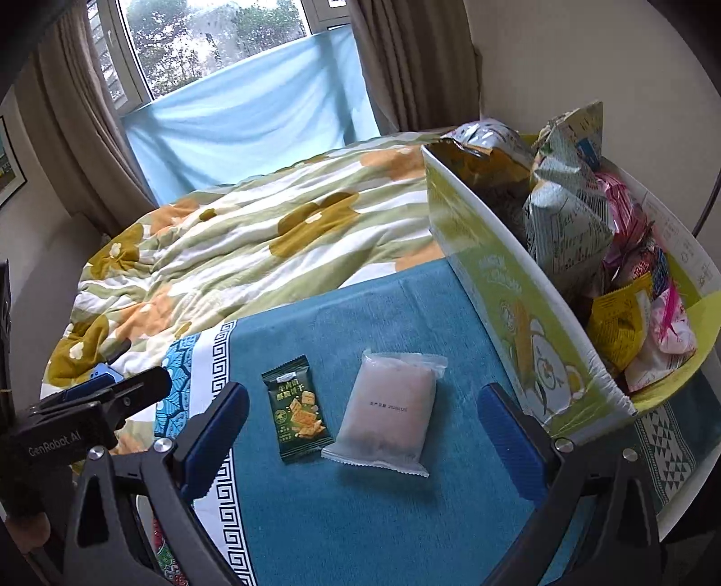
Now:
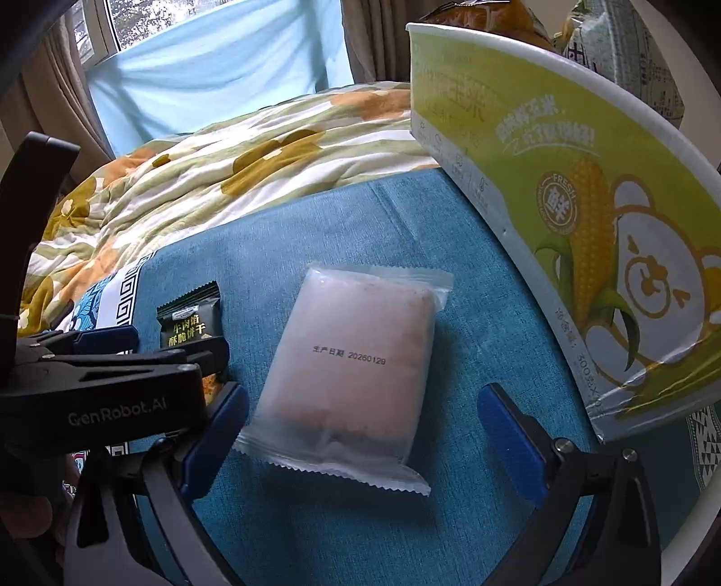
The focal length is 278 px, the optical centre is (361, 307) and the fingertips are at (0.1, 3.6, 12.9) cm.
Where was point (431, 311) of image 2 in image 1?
[433, 381]
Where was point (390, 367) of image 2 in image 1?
[409, 412]
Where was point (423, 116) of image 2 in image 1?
[436, 225]
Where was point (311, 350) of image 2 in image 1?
[368, 404]
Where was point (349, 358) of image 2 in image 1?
[388, 408]
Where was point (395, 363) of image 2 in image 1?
[412, 410]
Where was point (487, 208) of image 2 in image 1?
[477, 304]
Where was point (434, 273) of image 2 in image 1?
[435, 358]
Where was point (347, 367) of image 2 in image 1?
[387, 413]
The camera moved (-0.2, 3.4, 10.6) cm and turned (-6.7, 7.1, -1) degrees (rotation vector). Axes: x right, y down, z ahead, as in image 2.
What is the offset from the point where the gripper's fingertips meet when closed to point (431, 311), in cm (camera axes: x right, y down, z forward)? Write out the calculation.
In image 1: (433, 381)
Lens distortion: too large to triangulate
Estimated depth ≈ 12.9 cm
Right of the camera = (x - centre x) × depth / focal length = (431 - 361) × 12.9 / 278 = 3.2 cm
Down from the camera = (y - centre y) × depth / focal length = (311 - 307) × 12.9 / 278 = 0.2 cm
Offset = (right, down, depth) - fingertips = (3.2, 0.2, 12.9) - (0.1, 3.6, 12.9) = (3.1, -3.4, 0.0) cm
Is that point where the fingertips would close? no
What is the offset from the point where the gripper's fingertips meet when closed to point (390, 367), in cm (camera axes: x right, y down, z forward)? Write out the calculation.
In image 1: (409, 412)
Lens distortion: too large to triangulate
Estimated depth ≈ 11.1 cm
Right of the camera = (x - centre x) × depth / focal length = (390 - 361) × 11.1 / 278 = 1.2 cm
Down from the camera = (y - centre y) × depth / focal length = (367 - 307) × 11.1 / 278 = 2.4 cm
Offset = (right, down, depth) - fingertips = (1.2, 2.4, 11.1) - (0.1, 3.6, 12.9) = (1.1, -1.2, -1.8) cm
Is that point where the fingertips would close? maybe
